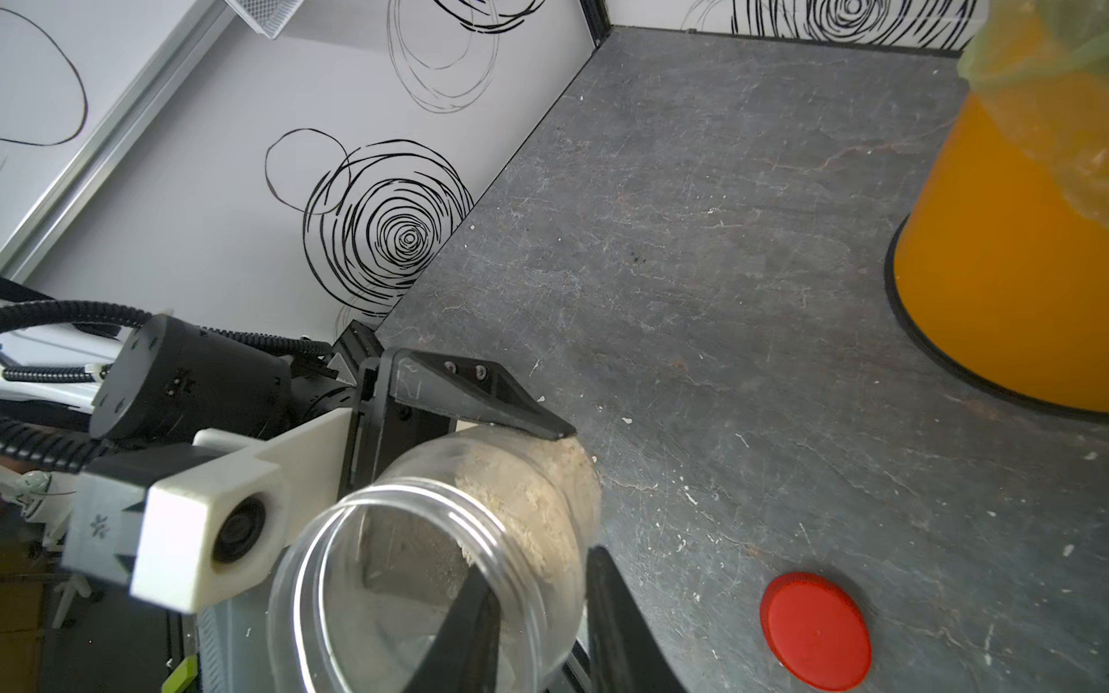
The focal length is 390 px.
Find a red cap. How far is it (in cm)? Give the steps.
Location: (814, 626)
Opposite edges: (773, 651), (859, 611)
Size in the image = √((859 - 773)² + (651 - 611)²) = 95 px
Physical size ≈ 6.8 cm
Distance from the camera = focal length × physical size / size in the image = 390 × 6.8 / 95 = 27.9 cm
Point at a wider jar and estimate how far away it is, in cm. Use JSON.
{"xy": [487, 518], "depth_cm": 9.3}
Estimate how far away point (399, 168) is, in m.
0.682
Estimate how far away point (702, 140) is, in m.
0.539
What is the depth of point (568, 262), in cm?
56.7
